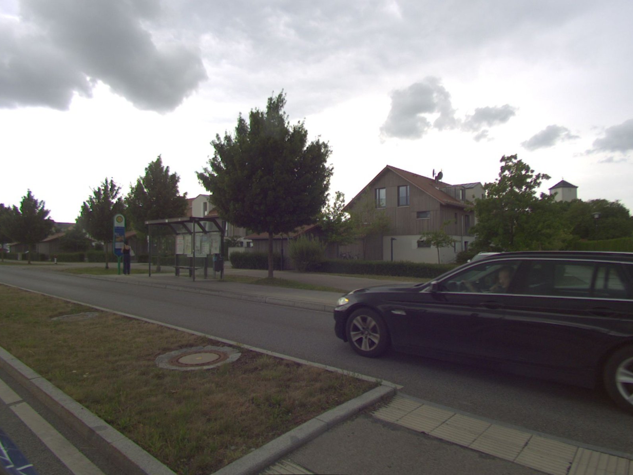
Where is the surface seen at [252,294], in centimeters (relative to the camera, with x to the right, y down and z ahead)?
(-187, 160, 1133)

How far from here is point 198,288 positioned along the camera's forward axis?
43.1ft

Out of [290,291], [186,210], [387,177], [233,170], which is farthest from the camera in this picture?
[387,177]

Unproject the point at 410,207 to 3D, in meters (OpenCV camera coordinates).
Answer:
(9.58, -3.00, 40.55)

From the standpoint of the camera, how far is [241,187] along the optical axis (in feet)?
44.1

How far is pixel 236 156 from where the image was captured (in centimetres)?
1359

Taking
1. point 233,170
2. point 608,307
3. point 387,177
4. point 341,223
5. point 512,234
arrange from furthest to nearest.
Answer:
point 387,177 > point 341,223 > point 512,234 > point 233,170 > point 608,307

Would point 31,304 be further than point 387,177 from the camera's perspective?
No

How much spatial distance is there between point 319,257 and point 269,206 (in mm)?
8494

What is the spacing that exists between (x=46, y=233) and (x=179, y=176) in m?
26.8

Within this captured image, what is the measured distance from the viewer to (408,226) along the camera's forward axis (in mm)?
40756

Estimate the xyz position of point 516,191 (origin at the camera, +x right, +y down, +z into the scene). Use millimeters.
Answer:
(8051, -1797, 16193)

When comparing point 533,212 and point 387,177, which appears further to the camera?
point 387,177

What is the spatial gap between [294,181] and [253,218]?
203 cm

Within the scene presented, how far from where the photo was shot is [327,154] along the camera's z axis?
48.8 feet

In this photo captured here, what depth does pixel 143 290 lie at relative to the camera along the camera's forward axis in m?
13.8

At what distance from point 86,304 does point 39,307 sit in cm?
119

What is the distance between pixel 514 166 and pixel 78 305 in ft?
54.2

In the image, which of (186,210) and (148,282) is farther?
(186,210)

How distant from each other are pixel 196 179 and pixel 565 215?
13.9 meters

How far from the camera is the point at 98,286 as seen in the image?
588 inches

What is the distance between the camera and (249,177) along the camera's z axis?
45.7 feet

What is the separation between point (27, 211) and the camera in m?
39.8
